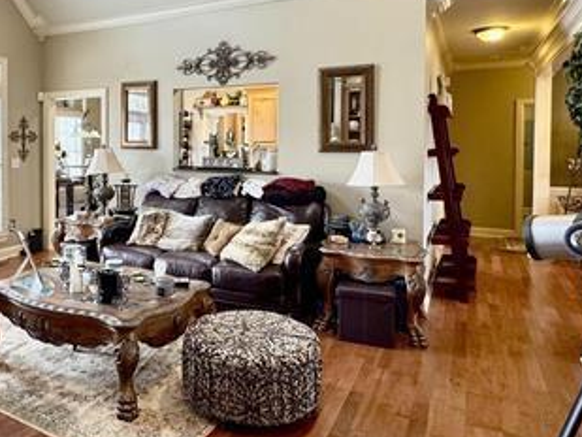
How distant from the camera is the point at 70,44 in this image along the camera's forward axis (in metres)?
5.67

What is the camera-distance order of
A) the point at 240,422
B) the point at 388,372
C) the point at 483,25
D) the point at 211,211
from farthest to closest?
1. the point at 483,25
2. the point at 211,211
3. the point at 388,372
4. the point at 240,422

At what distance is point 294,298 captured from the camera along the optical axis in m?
4.18

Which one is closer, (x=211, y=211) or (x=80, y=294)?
(x=80, y=294)

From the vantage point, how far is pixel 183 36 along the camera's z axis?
5171 mm

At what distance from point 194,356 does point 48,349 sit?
1289 mm

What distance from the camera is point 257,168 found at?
17.0ft

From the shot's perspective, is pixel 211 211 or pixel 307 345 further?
pixel 211 211

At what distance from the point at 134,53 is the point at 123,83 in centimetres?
38

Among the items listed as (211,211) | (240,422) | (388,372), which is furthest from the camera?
(211,211)

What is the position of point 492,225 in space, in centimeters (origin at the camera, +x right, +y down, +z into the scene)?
(287, 1, 857)

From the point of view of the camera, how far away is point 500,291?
5556 millimetres

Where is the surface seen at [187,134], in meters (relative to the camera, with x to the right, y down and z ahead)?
(-1.17, -0.94, 5.42)

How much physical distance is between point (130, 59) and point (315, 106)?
2285 millimetres

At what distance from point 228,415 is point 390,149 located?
2850mm

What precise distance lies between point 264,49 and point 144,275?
2707 mm

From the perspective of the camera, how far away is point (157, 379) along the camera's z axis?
3.00 meters

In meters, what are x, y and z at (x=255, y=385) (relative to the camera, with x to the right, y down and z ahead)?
(-0.20, 0.78, 2.53)

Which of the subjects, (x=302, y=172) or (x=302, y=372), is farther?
(x=302, y=172)

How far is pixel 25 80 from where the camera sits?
18.3 feet

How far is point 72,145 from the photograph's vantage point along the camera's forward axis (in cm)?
730

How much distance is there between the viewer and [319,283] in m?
4.27

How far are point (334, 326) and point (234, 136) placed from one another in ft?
7.93
